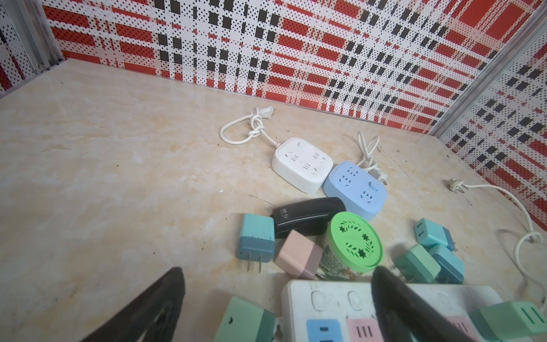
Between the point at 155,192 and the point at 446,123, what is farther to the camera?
the point at 446,123

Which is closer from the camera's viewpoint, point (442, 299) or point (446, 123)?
point (442, 299)

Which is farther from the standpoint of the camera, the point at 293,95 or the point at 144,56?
the point at 293,95

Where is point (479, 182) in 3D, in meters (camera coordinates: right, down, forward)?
(0.595, 0.038, 0.567)

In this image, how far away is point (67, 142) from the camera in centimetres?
26.6

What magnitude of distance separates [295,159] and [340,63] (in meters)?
0.40

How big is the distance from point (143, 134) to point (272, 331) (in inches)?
12.73

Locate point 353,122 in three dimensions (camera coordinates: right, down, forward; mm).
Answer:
(240, -136, 608)

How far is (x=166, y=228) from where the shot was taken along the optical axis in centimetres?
22.6

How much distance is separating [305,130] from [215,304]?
386 mm

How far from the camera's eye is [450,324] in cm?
6.1

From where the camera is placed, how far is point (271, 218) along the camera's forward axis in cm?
24.5

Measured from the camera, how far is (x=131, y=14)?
41.4cm

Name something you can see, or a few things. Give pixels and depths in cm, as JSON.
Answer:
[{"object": "loose green plug", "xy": [246, 321], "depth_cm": 16.5}]

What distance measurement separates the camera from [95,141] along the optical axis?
282 millimetres

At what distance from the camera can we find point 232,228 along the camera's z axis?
0.25 meters

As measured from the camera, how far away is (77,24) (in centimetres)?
40.5

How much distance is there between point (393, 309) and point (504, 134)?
872 mm
